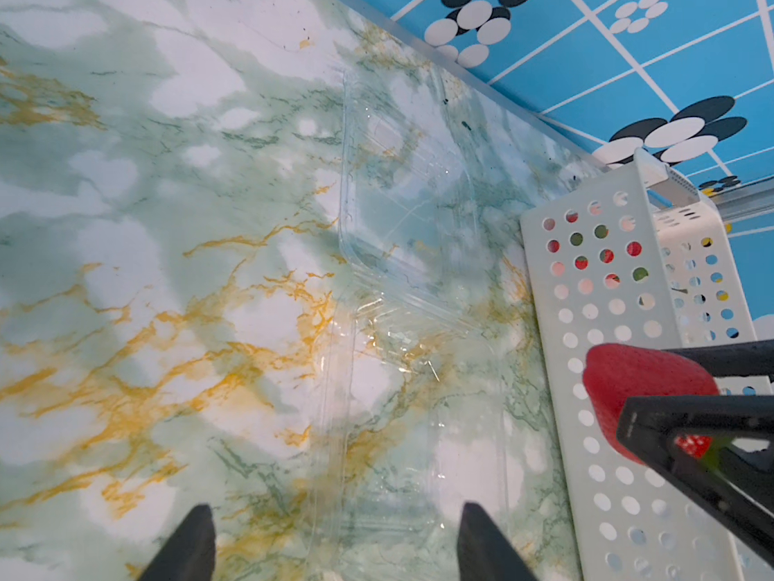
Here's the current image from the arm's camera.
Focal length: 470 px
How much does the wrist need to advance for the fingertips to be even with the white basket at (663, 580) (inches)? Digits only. 3.4
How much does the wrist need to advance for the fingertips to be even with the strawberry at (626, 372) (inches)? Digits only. 2.9
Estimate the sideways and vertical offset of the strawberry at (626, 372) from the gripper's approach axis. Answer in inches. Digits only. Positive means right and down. (4.3, 0.8)
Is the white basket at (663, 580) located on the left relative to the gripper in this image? no
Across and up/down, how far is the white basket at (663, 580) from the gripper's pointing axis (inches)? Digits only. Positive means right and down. (7.0, 6.4)
